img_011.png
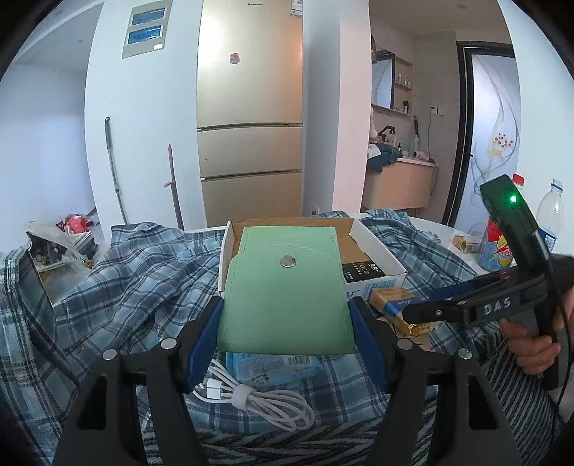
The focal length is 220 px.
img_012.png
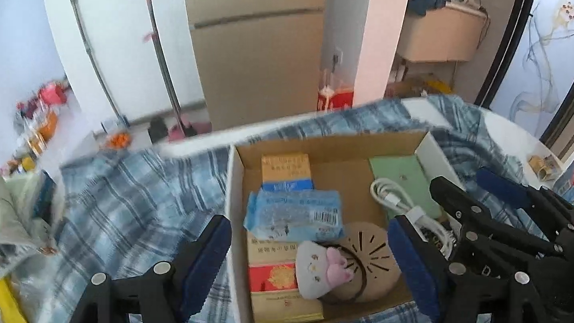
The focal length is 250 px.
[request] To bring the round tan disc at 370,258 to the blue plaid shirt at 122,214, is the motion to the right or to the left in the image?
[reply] left
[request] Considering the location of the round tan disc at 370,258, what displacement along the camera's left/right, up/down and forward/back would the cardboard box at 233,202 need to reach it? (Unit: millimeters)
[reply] 127mm to the right; 52mm down; 7mm back
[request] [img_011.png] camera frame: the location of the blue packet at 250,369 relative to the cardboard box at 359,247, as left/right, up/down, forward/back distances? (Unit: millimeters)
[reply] 167mm to the left; 101mm down; 232mm back
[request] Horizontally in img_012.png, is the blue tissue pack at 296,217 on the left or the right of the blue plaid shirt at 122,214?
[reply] right
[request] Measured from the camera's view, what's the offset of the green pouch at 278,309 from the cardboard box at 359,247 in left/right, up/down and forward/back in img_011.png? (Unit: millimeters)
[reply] 140mm to the left; 26mm down; 287mm back
